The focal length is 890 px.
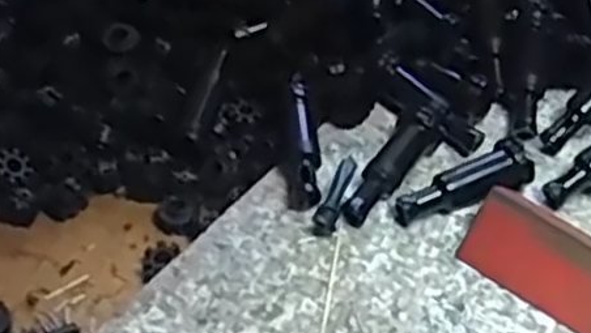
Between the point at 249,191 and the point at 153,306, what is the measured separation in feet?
0.246

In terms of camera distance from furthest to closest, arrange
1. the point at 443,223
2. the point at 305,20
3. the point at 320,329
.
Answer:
1. the point at 305,20
2. the point at 443,223
3. the point at 320,329

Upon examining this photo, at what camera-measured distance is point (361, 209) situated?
0.409 m

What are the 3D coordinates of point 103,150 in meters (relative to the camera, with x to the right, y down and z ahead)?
(-0.095, -0.008, 0.451)

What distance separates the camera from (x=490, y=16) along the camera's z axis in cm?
48.0

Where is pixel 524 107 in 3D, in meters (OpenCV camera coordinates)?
(0.117, -0.030, 0.448)

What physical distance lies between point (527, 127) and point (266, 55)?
14.2cm

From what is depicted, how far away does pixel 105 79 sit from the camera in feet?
1.551

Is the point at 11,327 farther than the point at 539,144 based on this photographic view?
No

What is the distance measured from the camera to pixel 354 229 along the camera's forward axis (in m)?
0.412

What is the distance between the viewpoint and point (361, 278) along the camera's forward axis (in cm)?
39.5

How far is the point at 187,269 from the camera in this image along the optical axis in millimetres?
398

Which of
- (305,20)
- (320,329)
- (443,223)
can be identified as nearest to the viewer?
(320,329)

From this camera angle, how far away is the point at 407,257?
40.4cm

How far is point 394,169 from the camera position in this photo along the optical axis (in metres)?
0.420

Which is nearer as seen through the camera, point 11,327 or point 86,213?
point 11,327

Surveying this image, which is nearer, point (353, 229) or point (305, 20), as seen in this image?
point (353, 229)

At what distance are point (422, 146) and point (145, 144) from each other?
0.139 metres

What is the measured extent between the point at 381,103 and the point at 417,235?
8.1 cm

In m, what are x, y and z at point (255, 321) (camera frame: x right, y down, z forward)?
(-0.016, 0.065, 0.380)

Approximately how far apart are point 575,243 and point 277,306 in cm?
13.1

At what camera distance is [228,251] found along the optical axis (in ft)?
1.326

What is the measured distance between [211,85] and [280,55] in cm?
4.0
